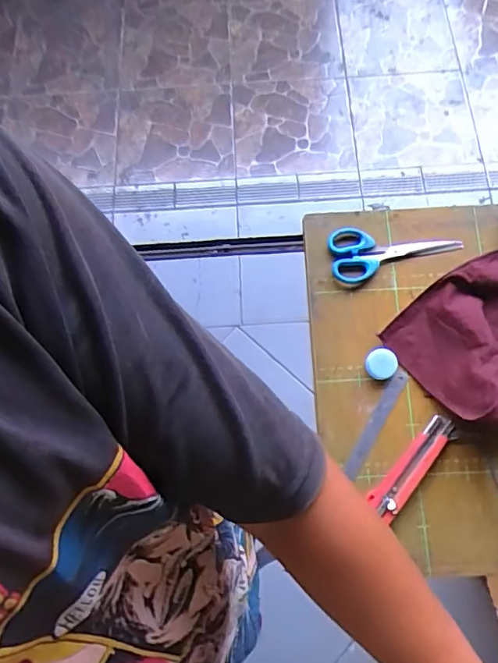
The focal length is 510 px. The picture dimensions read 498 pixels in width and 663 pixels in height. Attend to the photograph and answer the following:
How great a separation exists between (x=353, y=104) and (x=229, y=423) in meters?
1.655

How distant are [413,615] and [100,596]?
7.40 inches

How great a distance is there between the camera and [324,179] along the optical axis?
161.2 centimetres

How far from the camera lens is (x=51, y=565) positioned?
0.746ft

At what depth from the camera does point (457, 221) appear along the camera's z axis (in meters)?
0.584

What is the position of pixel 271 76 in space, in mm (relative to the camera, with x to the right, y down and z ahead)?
(75, -856, 1698)

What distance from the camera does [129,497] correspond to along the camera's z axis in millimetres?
254

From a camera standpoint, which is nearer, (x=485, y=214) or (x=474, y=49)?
(x=485, y=214)

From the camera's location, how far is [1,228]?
19.9 centimetres

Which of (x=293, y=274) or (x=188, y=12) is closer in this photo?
(x=293, y=274)

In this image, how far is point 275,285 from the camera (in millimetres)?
1531

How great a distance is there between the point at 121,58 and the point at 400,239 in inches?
62.76

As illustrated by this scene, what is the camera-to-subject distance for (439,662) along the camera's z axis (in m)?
0.312

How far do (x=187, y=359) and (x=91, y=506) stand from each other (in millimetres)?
85

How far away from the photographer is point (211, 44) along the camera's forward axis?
1827mm

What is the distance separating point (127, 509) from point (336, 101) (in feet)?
5.500

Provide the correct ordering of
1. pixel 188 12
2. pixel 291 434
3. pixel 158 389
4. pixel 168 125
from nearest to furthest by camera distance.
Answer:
pixel 158 389
pixel 291 434
pixel 168 125
pixel 188 12

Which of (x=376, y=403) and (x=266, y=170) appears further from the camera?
(x=266, y=170)

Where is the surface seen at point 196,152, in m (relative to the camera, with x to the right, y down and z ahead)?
(-0.172, -0.585, 1.652)

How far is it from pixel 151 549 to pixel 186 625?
0.078 meters

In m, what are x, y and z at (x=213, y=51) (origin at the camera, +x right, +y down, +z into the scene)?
(-0.129, -1.014, 1.832)

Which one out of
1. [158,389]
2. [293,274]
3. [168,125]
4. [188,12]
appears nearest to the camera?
[158,389]

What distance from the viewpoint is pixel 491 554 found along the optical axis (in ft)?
1.625
